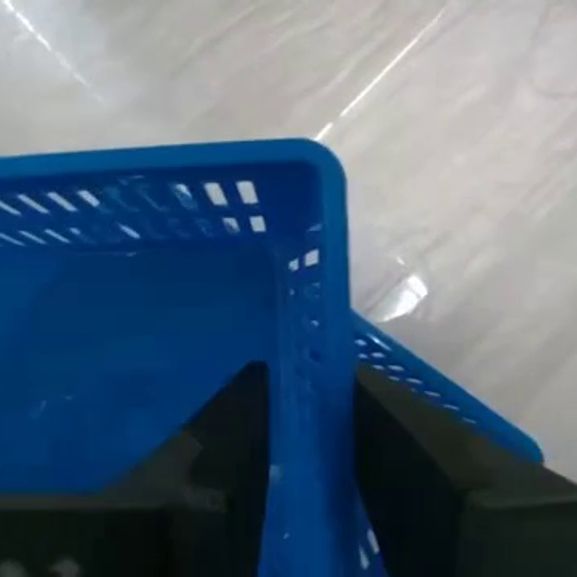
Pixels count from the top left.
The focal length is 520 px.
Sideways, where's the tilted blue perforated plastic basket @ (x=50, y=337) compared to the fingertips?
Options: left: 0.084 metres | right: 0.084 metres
left: 0.084 metres
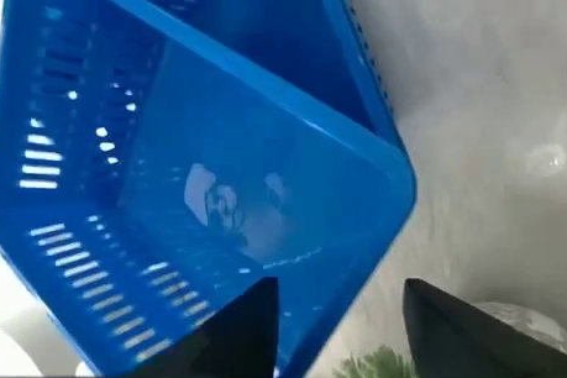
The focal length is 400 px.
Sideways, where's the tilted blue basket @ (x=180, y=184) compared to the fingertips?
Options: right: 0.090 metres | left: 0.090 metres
left: 0.090 metres
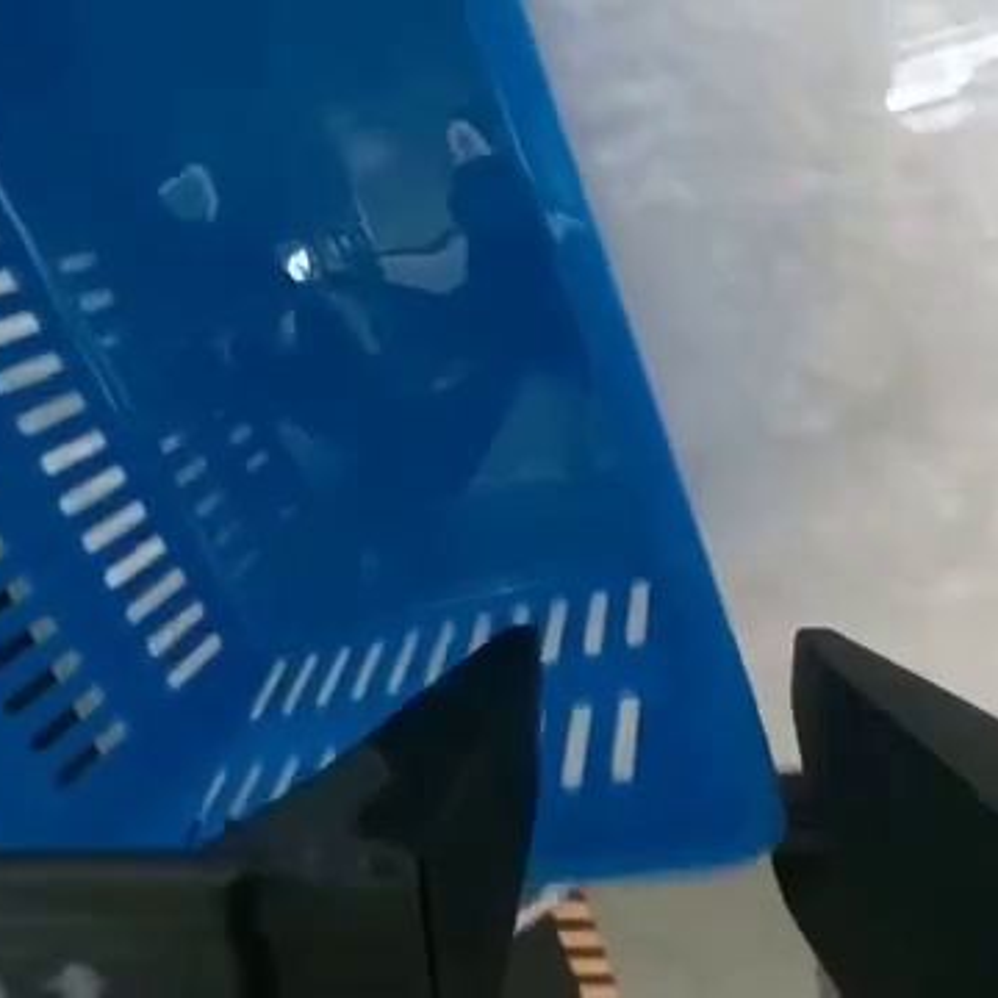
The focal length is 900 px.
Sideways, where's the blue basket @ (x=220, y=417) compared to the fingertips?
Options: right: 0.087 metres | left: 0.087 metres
left: 0.087 metres
